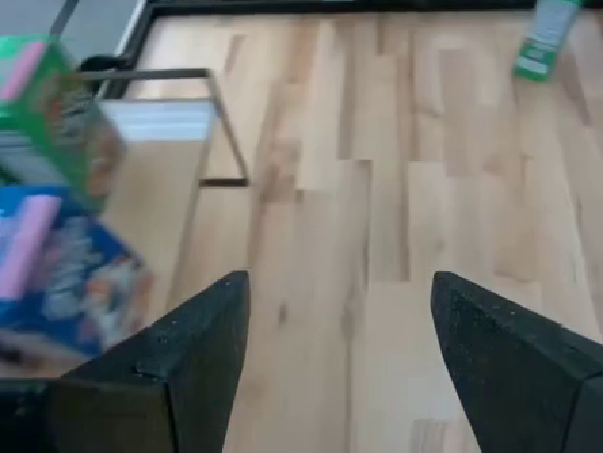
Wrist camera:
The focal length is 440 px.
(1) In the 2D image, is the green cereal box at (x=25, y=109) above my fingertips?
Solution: yes
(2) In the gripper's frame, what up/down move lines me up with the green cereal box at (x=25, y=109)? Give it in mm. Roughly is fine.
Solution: 24 mm up
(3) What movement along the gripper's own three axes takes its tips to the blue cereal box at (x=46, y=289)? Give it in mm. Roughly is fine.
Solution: 136 mm to the left, then 53 mm down, then 91 mm forward
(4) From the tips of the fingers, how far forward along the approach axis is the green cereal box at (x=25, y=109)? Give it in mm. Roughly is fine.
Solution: about 181 mm
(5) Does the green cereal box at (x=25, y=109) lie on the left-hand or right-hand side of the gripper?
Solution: left
